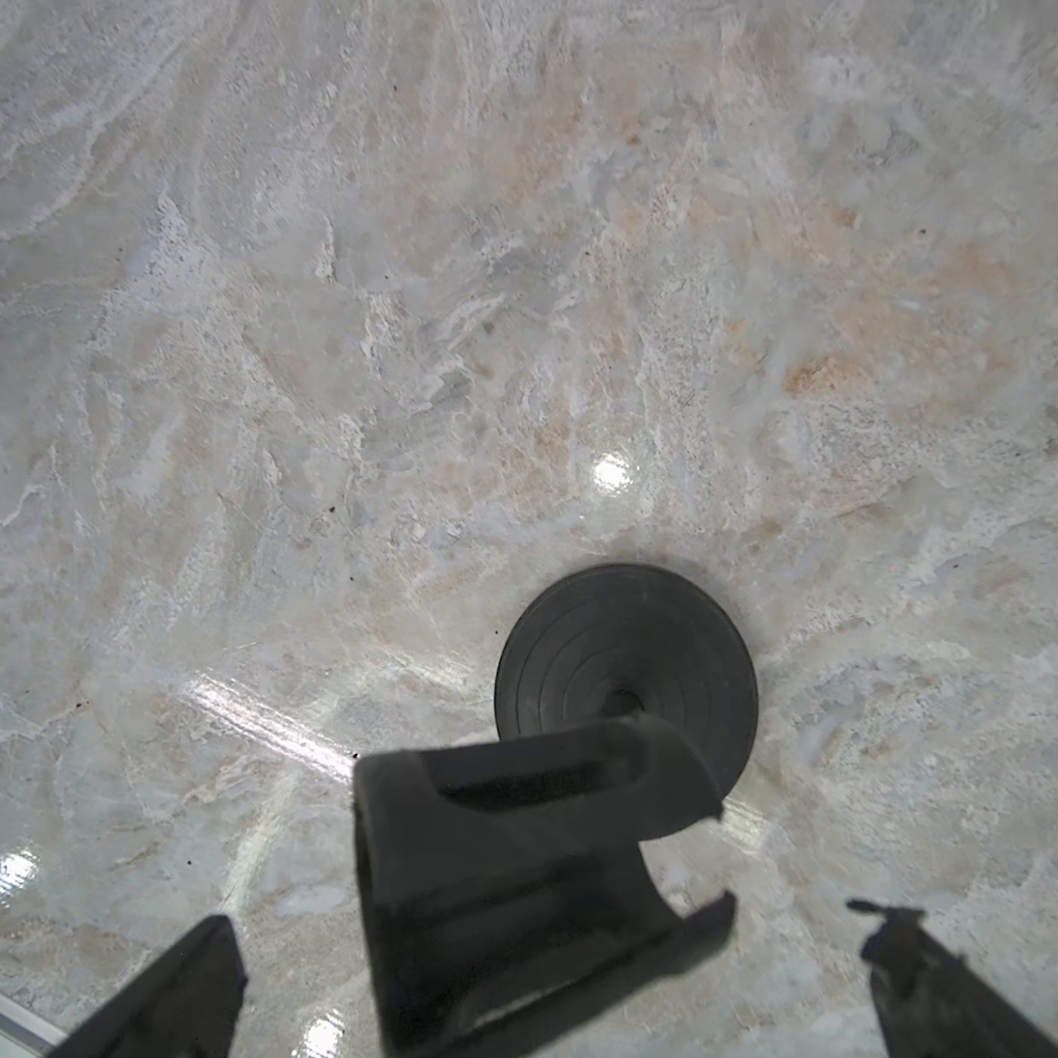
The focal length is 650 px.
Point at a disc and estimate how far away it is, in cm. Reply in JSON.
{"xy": [622, 641], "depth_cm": 27.9}
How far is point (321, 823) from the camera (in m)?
0.309
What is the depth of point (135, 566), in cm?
30.9
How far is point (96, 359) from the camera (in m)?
0.304
